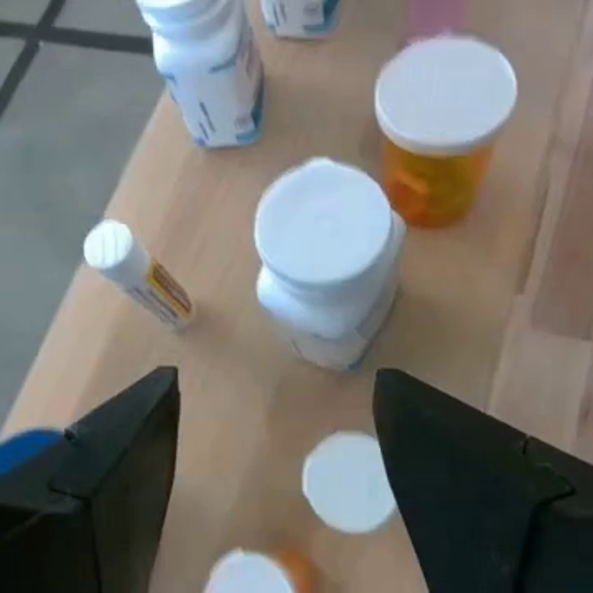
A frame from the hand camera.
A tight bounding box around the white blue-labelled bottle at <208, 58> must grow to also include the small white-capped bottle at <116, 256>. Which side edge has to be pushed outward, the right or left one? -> Left
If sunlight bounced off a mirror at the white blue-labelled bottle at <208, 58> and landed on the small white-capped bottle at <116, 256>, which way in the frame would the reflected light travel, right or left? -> Left
